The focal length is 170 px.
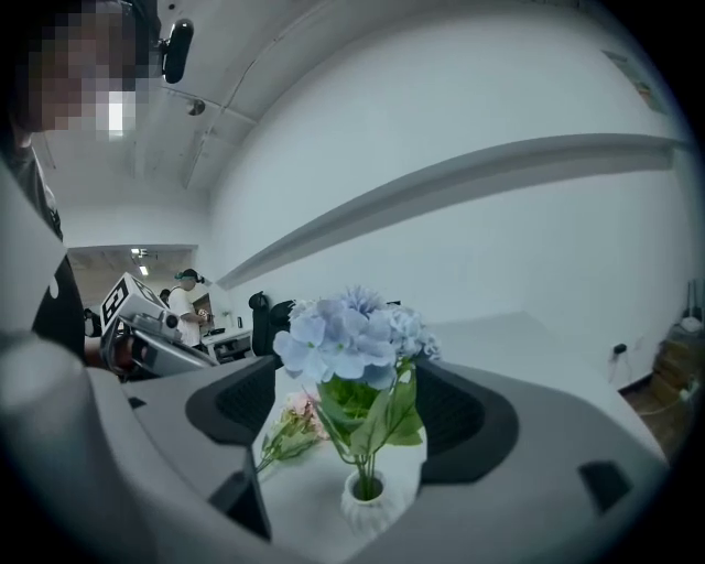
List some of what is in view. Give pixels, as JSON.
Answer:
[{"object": "small white vase", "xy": [369, 508]}]

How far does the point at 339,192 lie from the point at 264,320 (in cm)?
123.4

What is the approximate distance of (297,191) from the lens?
3.399 ft

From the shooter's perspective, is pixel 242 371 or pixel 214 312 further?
pixel 214 312

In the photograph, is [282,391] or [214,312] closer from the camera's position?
[282,391]

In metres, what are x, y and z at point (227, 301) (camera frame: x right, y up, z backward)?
(-1.786, -0.320, -2.237)

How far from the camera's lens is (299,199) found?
3.391 feet

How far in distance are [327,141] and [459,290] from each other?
1155 mm

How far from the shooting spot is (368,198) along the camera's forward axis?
83.8 cm

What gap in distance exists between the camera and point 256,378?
6.5cm

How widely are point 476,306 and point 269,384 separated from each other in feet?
2.95

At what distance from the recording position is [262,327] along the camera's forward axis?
1415 millimetres

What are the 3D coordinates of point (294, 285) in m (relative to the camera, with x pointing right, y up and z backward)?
(-0.405, -0.045, -1.323)

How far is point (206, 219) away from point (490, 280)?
3.47 meters

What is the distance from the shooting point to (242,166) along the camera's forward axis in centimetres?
149.6

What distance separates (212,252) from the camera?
6.967 feet

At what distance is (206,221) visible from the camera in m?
2.18

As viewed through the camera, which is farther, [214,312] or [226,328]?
[214,312]
